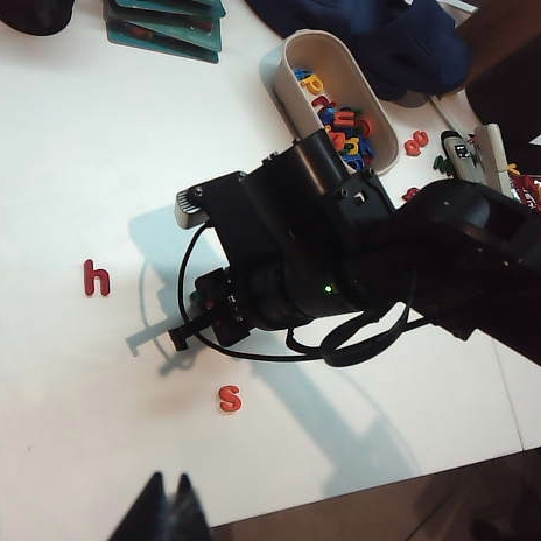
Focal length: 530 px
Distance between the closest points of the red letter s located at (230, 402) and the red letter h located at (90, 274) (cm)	13.2 cm
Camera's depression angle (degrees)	52 deg
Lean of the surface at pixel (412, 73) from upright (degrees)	11 deg
